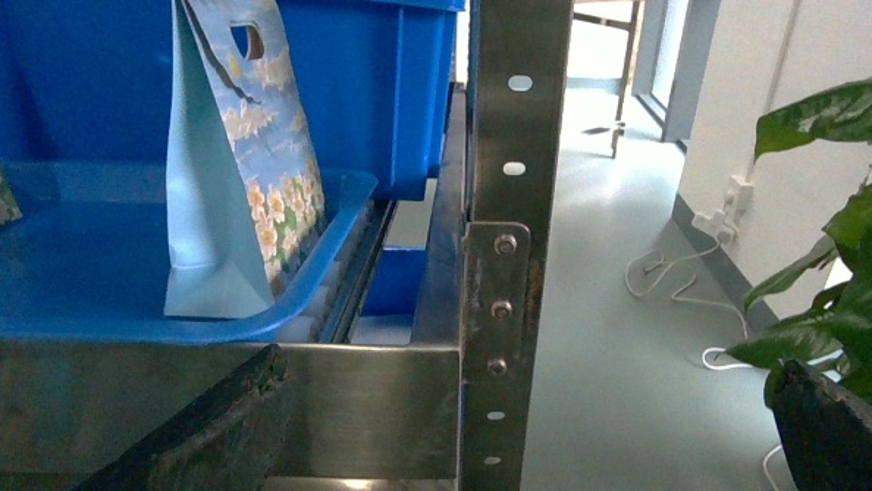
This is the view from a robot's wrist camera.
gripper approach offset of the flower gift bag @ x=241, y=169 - 16.6 cm
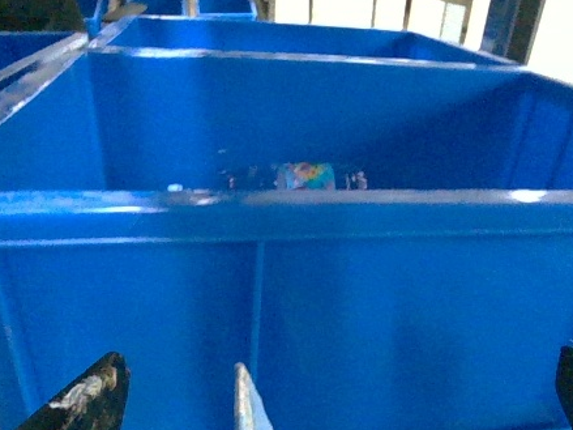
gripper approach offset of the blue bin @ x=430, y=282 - 12.1 cm
